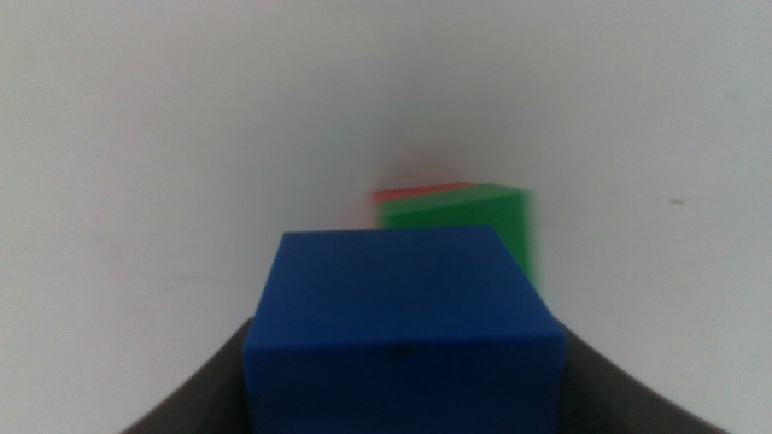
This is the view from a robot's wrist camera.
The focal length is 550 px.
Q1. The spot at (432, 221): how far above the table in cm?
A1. 9.3 centimeters.

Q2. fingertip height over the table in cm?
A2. 16.4 centimeters.

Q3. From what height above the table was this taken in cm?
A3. 27.9 centimeters.

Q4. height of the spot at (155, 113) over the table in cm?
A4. 0.0 centimeters.

